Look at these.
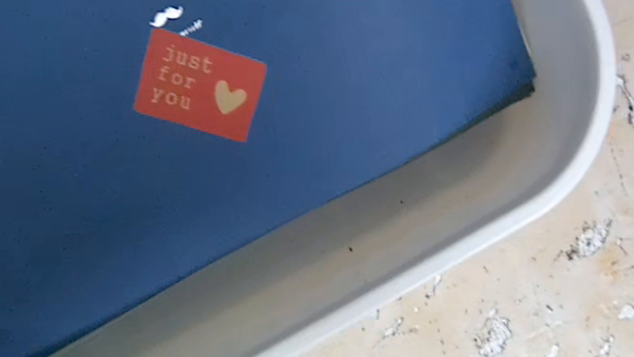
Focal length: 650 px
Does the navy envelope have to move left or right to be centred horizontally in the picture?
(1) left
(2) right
(2)
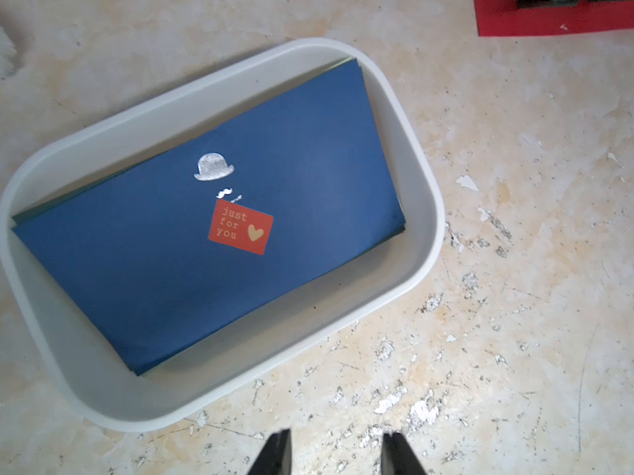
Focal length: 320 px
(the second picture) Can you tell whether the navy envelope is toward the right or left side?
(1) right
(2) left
(2)
